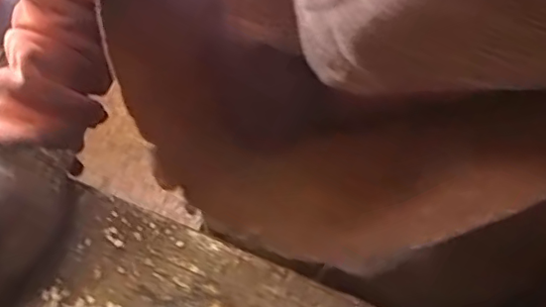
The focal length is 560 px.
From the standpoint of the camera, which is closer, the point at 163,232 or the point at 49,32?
the point at 49,32

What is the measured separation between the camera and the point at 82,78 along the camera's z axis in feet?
1.317

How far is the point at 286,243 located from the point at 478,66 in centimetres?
9.2

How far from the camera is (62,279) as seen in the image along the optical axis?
1.304 feet

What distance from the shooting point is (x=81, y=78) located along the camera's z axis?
1.315 feet

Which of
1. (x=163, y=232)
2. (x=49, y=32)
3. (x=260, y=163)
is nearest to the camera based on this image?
(x=260, y=163)

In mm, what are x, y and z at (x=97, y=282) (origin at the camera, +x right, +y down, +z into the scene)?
(-129, 95, 397)

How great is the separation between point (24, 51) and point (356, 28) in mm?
295

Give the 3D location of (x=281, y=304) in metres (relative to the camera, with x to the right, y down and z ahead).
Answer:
(0.005, 0.107, 0.394)

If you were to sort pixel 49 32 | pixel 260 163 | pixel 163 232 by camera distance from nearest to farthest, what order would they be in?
1. pixel 260 163
2. pixel 49 32
3. pixel 163 232

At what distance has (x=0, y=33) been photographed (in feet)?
4.868

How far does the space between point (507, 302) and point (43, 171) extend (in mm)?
318

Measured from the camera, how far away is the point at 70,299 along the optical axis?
0.392 m

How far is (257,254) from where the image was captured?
408 mm

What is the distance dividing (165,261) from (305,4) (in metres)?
0.279

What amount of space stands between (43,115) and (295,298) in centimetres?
22.0

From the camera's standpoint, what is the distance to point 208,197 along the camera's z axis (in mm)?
220

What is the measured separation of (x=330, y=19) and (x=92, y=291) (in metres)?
0.310

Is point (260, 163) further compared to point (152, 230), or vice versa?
point (152, 230)

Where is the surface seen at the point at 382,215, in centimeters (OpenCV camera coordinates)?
(3.9, 2.3, 20.9)

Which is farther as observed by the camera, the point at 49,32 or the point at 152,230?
the point at 152,230

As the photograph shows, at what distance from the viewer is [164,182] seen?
0.215 meters

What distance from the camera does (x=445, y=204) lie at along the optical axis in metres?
0.193
